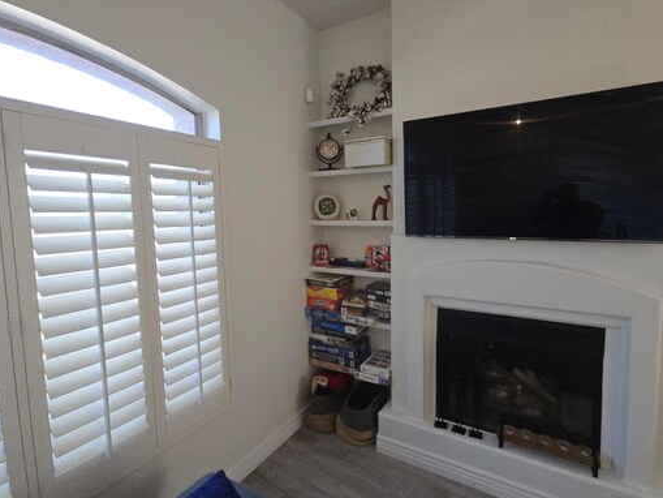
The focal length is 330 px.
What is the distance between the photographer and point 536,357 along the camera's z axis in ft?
5.54

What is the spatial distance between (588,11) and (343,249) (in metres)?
1.85

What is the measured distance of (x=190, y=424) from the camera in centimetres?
160

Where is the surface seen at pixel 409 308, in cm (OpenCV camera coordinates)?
(47, 35, 192)

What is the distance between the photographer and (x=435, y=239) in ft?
6.04

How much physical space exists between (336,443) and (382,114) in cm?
212

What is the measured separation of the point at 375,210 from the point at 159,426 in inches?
63.8

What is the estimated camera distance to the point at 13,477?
1.08 metres

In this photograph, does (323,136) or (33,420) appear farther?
(323,136)

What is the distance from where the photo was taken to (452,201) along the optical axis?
172cm

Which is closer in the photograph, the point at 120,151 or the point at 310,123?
the point at 120,151

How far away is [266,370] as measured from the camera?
2072 mm

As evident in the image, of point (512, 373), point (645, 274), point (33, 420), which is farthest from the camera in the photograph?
point (512, 373)

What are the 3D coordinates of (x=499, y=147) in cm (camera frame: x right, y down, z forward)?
(84, -50, 157)

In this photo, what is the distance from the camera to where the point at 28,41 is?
125 centimetres

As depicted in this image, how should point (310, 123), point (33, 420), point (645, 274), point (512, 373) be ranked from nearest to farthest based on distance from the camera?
1. point (33, 420)
2. point (645, 274)
3. point (512, 373)
4. point (310, 123)

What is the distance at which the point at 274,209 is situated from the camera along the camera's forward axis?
2085 mm

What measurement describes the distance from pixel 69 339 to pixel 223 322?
0.65 m

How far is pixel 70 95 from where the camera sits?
4.40ft

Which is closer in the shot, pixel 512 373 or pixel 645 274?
pixel 645 274

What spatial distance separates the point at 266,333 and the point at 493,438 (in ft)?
4.66

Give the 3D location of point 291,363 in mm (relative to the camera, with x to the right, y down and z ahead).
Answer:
(-264, 778, 2279)

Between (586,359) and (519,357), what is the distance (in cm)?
31
